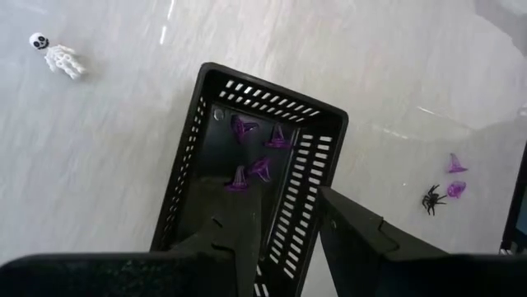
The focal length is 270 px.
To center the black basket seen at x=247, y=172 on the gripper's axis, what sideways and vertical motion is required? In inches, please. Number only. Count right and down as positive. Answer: (-1.1, 1.6)
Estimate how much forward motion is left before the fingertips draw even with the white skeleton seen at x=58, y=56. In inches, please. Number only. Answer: 3.6
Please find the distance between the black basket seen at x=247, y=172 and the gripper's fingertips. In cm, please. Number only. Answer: 12.4
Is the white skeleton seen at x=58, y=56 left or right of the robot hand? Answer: left
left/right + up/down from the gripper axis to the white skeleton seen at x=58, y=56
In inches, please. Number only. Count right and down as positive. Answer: (-6.0, -2.1)
